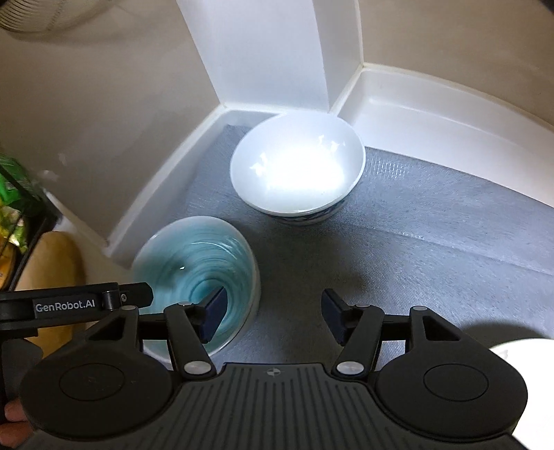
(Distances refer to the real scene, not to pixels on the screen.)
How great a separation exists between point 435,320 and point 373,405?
0.053 meters

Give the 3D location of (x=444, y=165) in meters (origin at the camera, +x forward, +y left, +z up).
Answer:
(0.261, -0.215, 0.086)

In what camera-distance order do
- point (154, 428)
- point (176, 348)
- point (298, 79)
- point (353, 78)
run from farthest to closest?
point (353, 78) > point (298, 79) > point (176, 348) > point (154, 428)

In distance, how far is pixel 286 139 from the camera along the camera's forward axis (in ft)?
0.876

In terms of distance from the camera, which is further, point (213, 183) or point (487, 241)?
point (213, 183)

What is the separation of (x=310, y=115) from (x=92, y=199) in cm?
24.7

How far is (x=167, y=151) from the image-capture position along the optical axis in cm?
27.9

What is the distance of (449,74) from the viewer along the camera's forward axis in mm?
253

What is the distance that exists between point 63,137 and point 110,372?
0.735ft

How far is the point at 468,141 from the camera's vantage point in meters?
0.277

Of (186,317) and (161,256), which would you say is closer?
(186,317)

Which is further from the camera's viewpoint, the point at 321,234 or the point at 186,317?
the point at 321,234

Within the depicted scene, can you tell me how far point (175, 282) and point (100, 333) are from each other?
0.175 m

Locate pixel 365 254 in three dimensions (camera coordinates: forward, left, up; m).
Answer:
(0.237, -0.090, -0.018)

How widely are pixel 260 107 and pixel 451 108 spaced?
0.286 metres

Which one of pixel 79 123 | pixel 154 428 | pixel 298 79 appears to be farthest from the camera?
pixel 298 79

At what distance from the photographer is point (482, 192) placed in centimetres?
23.2

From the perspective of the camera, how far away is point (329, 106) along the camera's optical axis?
0.865 ft

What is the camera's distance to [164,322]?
85 mm

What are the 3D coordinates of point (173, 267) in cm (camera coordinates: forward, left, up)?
(24.3, 9.6, -3.1)

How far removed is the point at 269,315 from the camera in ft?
0.755

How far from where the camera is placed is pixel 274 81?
0.260 m

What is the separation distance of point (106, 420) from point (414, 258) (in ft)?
0.835
